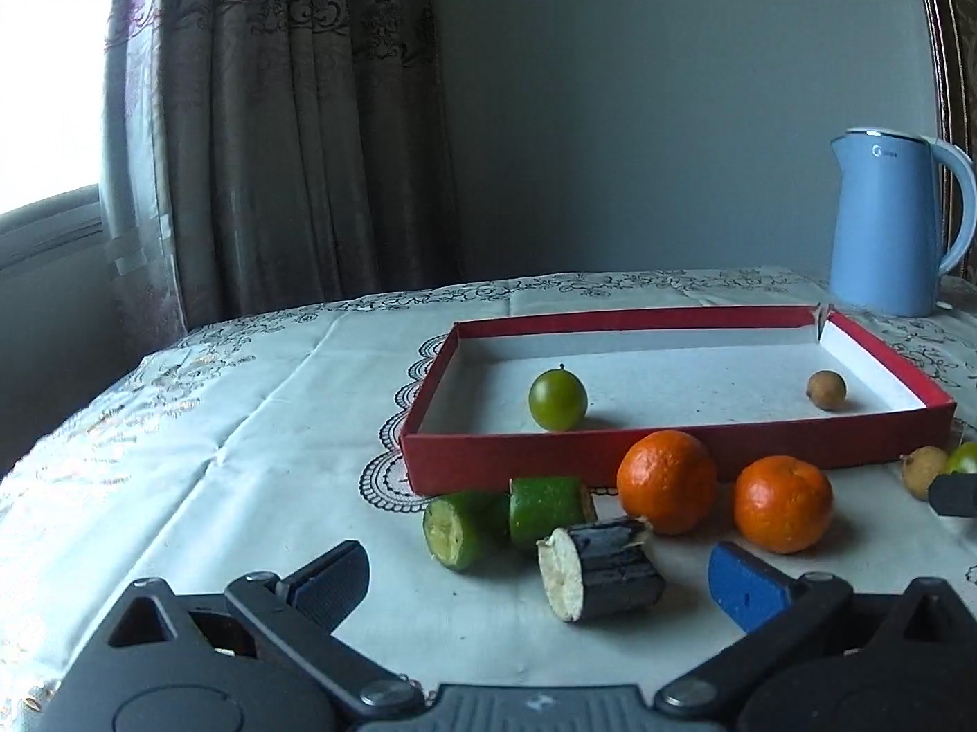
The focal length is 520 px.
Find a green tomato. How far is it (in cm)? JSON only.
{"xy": [559, 401], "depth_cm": 28.3}
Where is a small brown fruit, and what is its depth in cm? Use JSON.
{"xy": [925, 463], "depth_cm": 20.5}
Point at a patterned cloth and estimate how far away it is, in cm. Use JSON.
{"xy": [225, 460], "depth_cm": 29.4}
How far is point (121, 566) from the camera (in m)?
0.20
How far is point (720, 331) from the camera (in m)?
0.40
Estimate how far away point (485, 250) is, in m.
1.35
